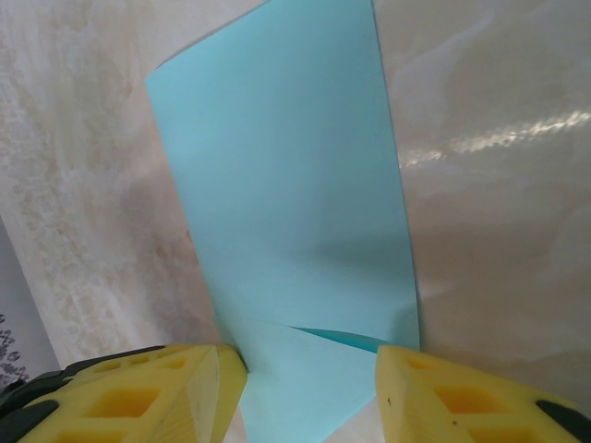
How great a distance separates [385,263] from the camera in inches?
3.61

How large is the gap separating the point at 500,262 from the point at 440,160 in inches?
0.95

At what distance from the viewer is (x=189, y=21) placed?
0.380 feet

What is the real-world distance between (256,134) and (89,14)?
114 millimetres

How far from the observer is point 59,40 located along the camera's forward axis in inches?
7.38

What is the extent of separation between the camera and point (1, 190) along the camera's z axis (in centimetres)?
42.0

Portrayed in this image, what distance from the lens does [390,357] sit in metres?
0.08

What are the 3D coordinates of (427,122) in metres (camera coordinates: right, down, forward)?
(0.027, -0.021, 0.075)

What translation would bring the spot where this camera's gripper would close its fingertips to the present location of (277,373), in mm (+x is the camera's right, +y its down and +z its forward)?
(-8, 21, 45)

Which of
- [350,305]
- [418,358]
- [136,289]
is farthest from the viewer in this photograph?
[136,289]

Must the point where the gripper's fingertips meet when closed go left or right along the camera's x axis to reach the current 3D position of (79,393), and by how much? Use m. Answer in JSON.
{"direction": "left", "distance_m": 0.041}

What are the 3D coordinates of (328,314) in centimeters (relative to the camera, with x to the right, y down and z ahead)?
(1.0, 2.7, 11.0)

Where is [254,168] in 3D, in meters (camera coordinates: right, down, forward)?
(-0.013, -0.018, 0.115)

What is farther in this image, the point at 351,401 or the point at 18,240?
the point at 18,240

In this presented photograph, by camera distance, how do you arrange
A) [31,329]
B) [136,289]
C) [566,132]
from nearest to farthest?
[566,132]
[136,289]
[31,329]

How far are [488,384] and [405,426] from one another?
1.8cm

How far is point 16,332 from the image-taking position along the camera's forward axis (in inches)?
20.35

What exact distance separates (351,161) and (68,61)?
17.8cm

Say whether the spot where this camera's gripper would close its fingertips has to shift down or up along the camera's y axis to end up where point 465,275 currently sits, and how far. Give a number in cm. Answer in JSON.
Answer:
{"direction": "up", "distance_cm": 2.4}

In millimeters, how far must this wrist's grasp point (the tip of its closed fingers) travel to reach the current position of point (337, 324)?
20

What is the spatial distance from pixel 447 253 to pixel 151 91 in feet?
0.41

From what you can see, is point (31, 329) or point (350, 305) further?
point (31, 329)

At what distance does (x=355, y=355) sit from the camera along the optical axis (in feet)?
0.35

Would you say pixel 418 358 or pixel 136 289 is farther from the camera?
pixel 136 289

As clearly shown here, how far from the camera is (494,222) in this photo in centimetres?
7.2

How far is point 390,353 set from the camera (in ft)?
0.27

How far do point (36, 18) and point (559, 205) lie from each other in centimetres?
25.8
